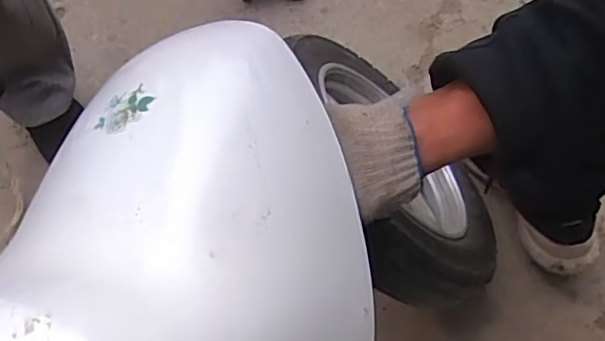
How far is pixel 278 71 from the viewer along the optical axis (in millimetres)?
404

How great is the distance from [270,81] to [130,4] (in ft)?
2.801

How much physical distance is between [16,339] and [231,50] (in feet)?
0.809

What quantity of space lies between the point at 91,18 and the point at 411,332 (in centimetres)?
79.0

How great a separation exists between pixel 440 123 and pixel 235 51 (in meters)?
0.155

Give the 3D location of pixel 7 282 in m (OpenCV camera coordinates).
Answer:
(-0.143, 0.054, 0.280)

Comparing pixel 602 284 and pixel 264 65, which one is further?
pixel 602 284

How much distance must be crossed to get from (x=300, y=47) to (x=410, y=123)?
346 millimetres

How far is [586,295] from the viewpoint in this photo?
88.9 centimetres

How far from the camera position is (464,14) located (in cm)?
110.3

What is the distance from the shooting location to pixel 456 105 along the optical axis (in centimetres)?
43.5

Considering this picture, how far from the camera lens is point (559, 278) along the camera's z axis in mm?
890

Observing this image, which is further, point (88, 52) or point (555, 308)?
point (88, 52)

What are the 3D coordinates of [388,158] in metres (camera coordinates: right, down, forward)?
(0.059, -0.009, 0.426)

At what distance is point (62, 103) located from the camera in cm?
91.7

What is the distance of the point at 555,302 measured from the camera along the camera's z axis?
879 millimetres

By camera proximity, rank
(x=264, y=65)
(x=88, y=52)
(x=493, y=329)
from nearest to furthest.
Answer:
(x=264, y=65), (x=493, y=329), (x=88, y=52)

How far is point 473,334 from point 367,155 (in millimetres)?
528

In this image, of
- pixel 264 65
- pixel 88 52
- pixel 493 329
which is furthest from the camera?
pixel 88 52

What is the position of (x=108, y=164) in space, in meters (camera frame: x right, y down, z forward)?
(-0.111, -0.004, 0.332)

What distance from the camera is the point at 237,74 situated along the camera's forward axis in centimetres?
40.3

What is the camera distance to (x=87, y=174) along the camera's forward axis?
12.97 inches

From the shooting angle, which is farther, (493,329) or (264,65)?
(493,329)
